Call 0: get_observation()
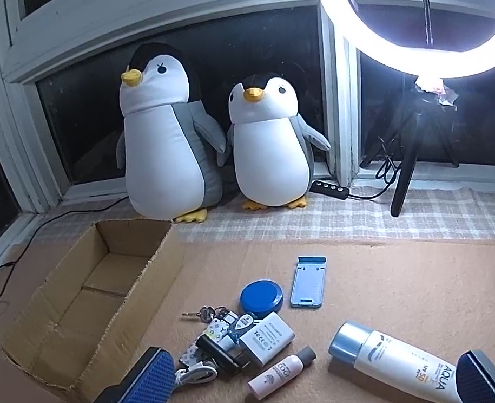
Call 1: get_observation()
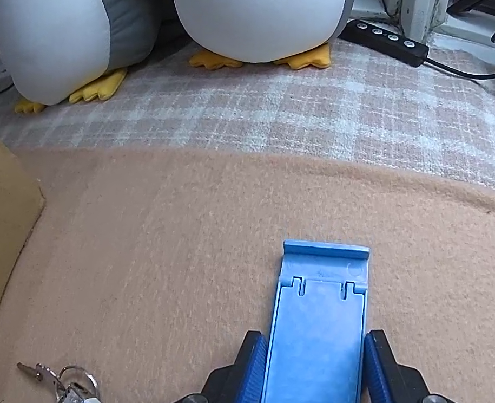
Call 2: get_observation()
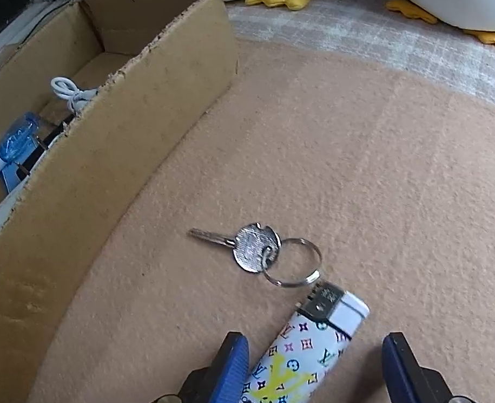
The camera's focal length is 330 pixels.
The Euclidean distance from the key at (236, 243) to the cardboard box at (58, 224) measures 7.8 cm.
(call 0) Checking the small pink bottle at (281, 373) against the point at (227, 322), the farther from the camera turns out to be the point at (227, 322).
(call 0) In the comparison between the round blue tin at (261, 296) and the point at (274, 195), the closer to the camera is the round blue tin at (261, 296).
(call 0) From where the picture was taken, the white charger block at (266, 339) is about 30.2 cm away.
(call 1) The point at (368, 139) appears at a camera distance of 17.3 cm.
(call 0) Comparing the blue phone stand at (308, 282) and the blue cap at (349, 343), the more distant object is the blue phone stand.
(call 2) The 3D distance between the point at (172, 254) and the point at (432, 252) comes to 11.5 cm.
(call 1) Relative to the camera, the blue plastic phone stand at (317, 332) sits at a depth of 11.5 cm.
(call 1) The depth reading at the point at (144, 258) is 15.6 cm.
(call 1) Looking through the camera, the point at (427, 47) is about 20.7 cm away.
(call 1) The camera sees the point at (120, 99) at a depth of 24.6 cm.
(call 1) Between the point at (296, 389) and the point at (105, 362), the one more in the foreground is the point at (296, 389).
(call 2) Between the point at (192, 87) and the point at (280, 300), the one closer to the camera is the point at (280, 300).
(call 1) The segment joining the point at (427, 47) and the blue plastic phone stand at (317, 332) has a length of 22.0 cm.
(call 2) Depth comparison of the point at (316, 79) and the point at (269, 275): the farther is the point at (316, 79).
